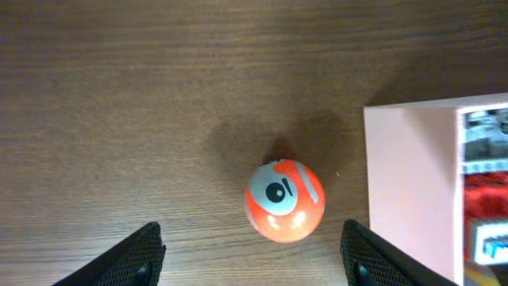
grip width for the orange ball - 54 millimetres
